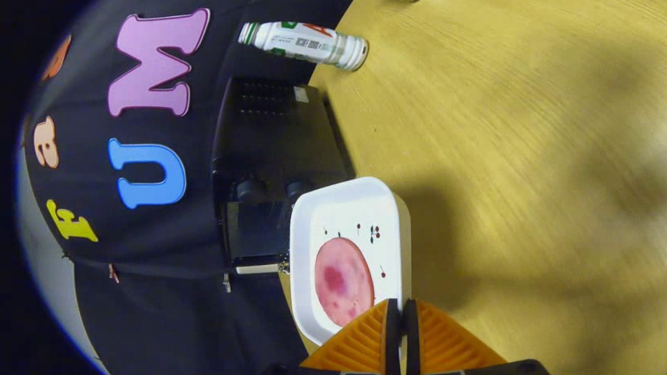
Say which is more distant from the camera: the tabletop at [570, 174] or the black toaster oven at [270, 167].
black toaster oven
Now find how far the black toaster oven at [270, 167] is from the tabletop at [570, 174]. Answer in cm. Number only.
29.9
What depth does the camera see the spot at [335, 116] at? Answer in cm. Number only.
44.9
